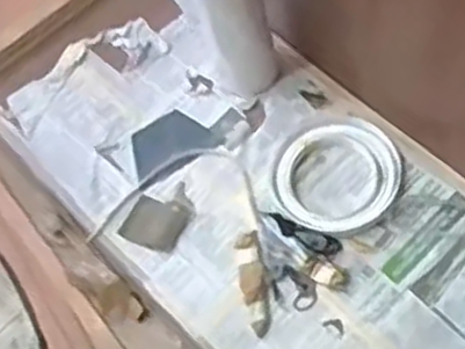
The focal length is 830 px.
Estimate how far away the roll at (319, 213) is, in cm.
118.8
